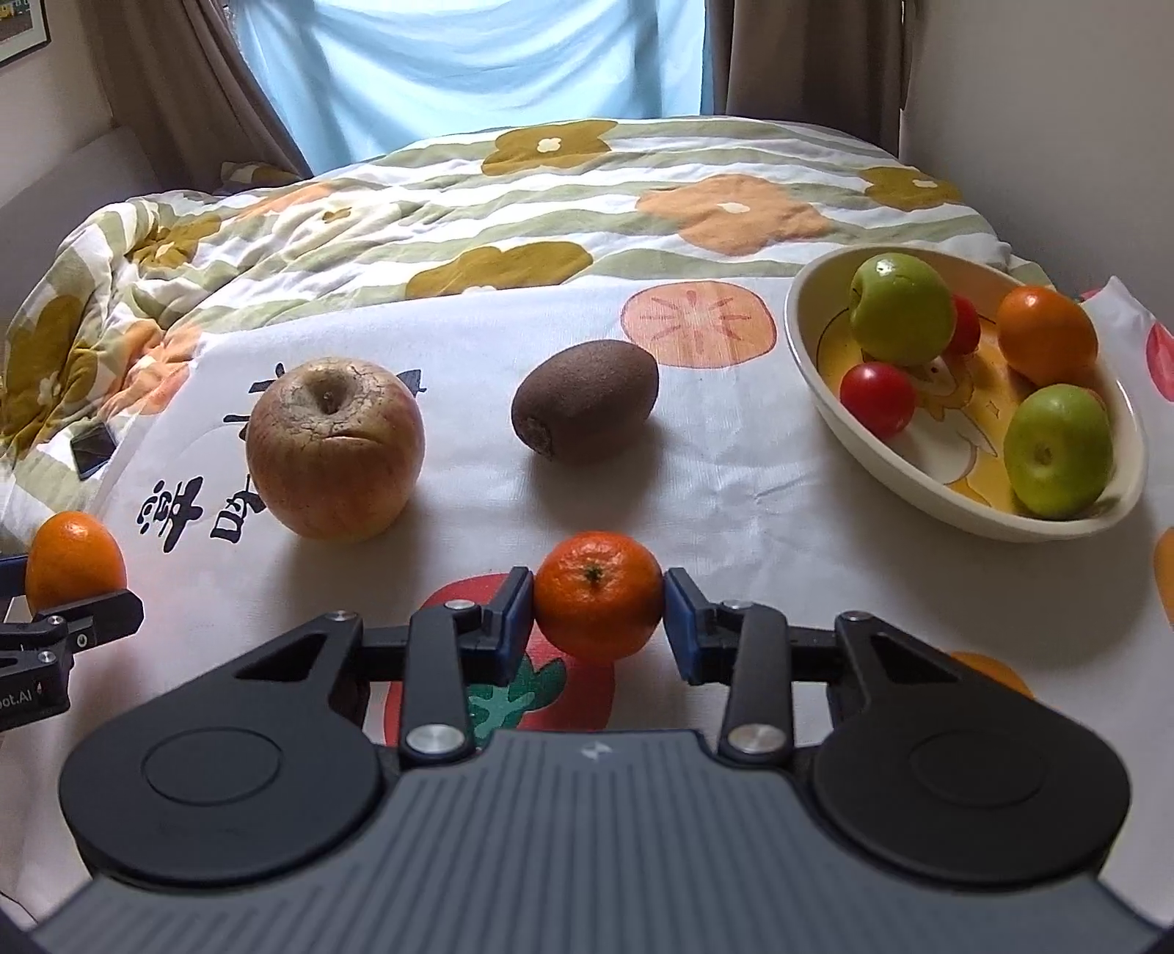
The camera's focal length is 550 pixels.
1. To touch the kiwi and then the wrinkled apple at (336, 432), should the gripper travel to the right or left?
Left
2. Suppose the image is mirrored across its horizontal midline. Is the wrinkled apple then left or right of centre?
Left
